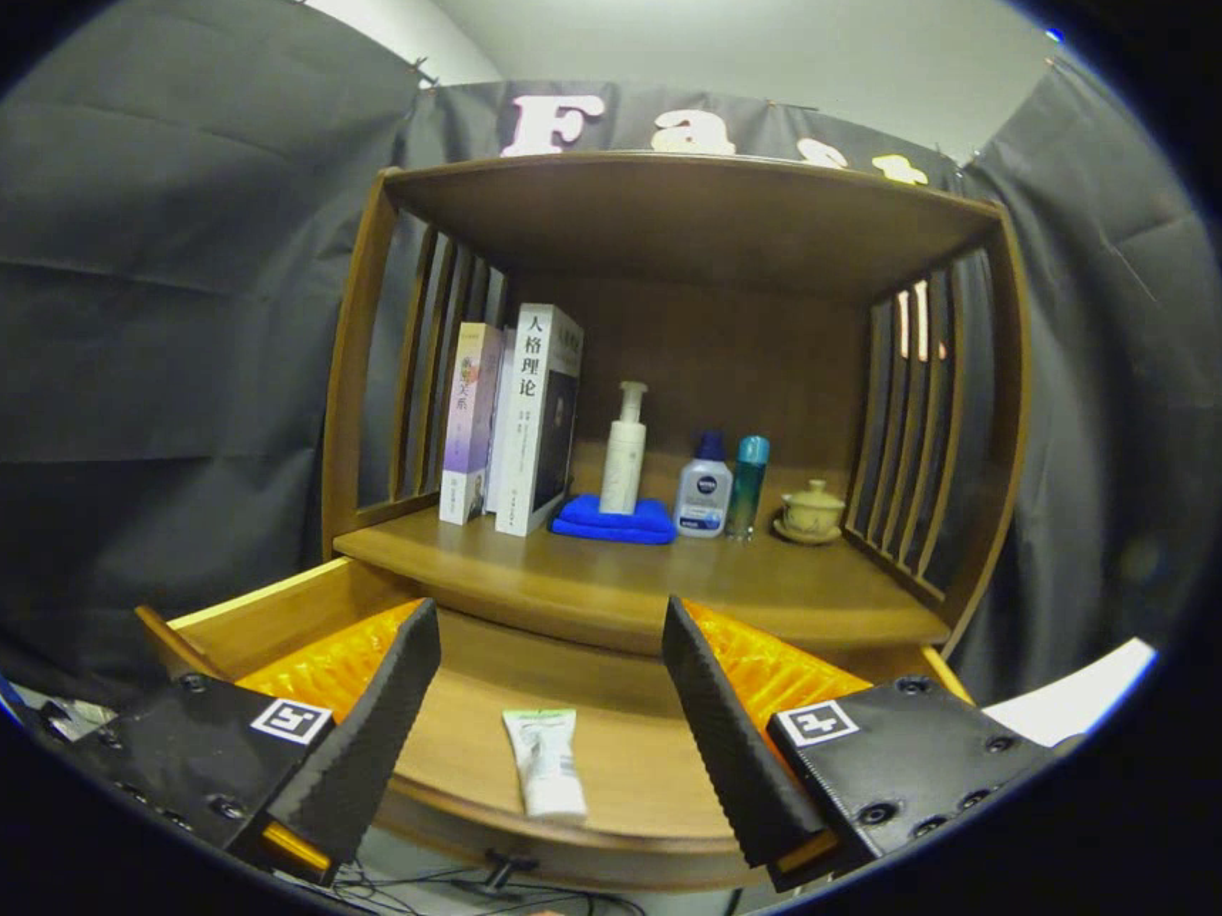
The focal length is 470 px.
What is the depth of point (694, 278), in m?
0.58
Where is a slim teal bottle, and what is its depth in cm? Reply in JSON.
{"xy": [753, 451], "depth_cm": 50.3}
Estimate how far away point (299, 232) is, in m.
0.83
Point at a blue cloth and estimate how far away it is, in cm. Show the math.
Location: (645, 526)
Edges: (559, 514), (672, 523)
Size in the image = √((672 − 559)² + (523 − 514)²) = 113 px
Actual size ≈ 12.2 cm
Depth = focal length × actual size ÷ size in the image = 470 × 12.2 ÷ 113 = 50.7 cm
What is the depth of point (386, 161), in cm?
100.8
